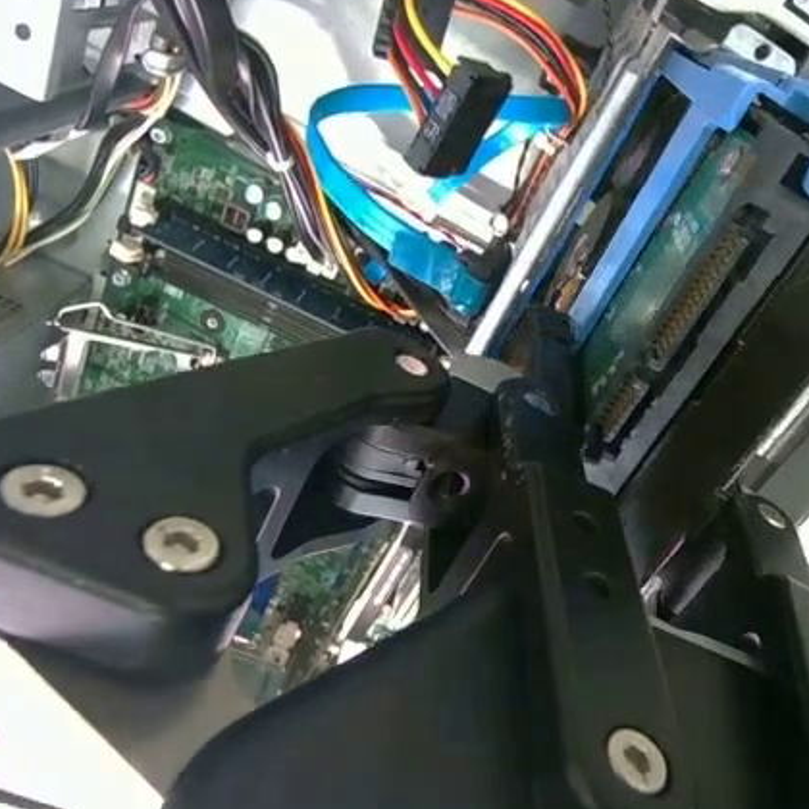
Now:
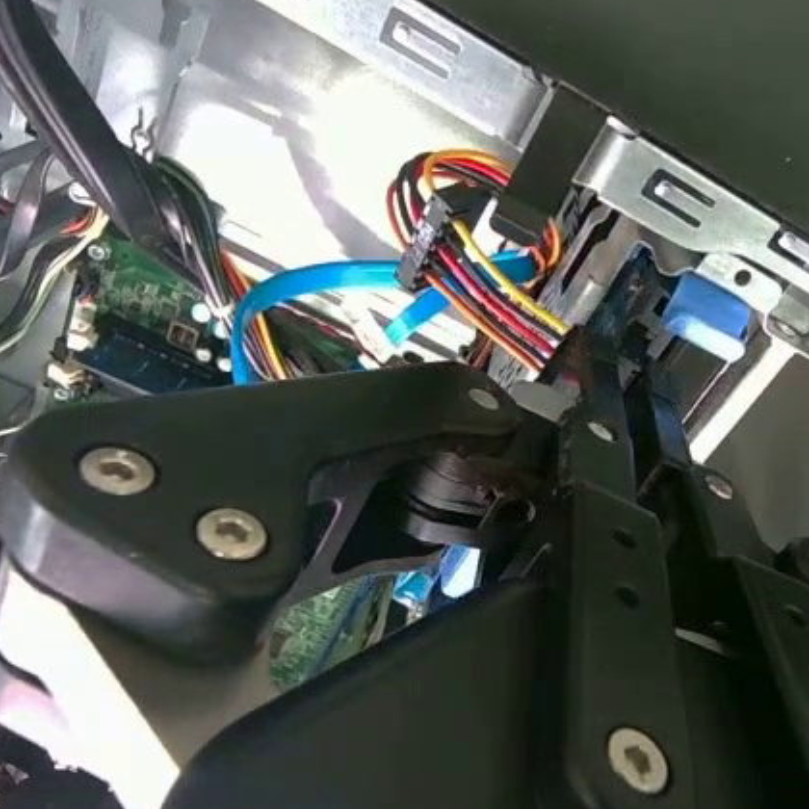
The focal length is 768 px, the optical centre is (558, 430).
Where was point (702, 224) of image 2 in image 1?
out of view
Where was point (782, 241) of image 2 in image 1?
[797, 0]
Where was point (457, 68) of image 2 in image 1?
out of view
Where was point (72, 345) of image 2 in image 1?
[135, 221]
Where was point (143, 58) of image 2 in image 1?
out of view
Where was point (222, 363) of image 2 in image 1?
[271, 243]
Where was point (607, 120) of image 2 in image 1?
out of view
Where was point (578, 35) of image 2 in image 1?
out of view
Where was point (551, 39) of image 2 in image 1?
out of view
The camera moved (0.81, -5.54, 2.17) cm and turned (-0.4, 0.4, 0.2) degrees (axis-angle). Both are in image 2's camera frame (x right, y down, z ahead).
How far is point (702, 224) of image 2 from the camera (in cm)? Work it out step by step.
Same point in image 1: out of view, so can't triangulate
Depth by eye ≈ 12.9 cm
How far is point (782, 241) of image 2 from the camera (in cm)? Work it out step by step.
Same point in image 1: (797, 0)
Lens distortion: small
With the camera's turn undone = (797, 0) rotated by (0.4, -0.4, -0.2) degrees = (791, -7)
Parallax in y = -7 - 241 = -248 px
Pixels from centre = -7 - 430 = -437 px
Depth = (focal length * move down - pixels from centre * move ahead) / parallax = (768 * (-5.54) - (-437) * 2.17) / (-248) = (-4254.72 - (-948.29)) / (-248) = -3306.43 / (-248) = 13.3 cm
